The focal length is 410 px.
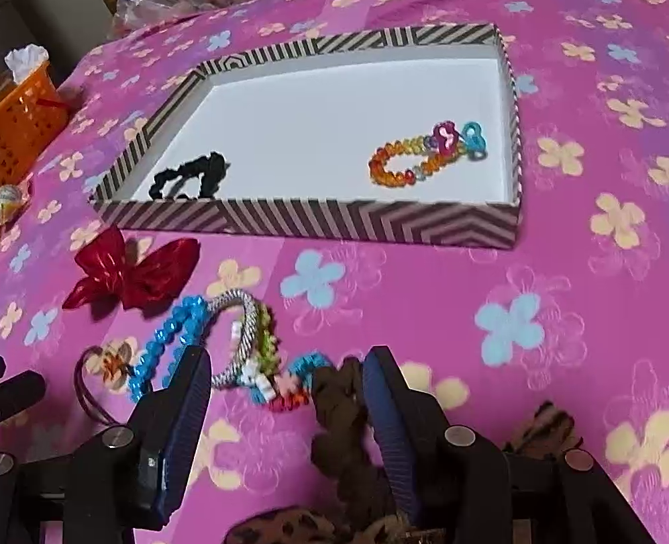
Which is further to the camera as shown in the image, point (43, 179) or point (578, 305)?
point (43, 179)

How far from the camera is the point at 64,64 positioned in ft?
4.37

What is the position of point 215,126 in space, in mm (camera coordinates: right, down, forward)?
(-115, -144, 379)

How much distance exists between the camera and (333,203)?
0.729 ft

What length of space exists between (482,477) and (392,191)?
0.713 feet

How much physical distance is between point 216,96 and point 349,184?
0.795 feet

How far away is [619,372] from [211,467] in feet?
0.68

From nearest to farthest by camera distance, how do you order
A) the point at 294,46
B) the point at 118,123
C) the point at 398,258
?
the point at 398,258, the point at 294,46, the point at 118,123

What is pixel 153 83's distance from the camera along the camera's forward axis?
53.2 cm

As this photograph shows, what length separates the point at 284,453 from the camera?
0.608ft

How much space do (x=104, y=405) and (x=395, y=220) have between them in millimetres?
210

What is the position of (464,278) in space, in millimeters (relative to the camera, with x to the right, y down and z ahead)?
(70, 4, 217)

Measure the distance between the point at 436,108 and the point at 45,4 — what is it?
178.4cm

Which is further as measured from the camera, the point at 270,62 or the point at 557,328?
the point at 270,62

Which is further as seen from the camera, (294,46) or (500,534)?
(294,46)

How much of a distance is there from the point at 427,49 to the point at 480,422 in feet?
1.05

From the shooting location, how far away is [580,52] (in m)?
0.31

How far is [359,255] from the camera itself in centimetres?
24.4

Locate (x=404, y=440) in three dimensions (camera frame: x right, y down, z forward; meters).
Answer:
(0.016, 0.036, 0.083)

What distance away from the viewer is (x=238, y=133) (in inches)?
14.14

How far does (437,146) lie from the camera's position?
260mm

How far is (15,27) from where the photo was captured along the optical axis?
36.31 inches

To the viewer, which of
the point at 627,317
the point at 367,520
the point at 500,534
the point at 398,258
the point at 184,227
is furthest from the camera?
the point at 184,227
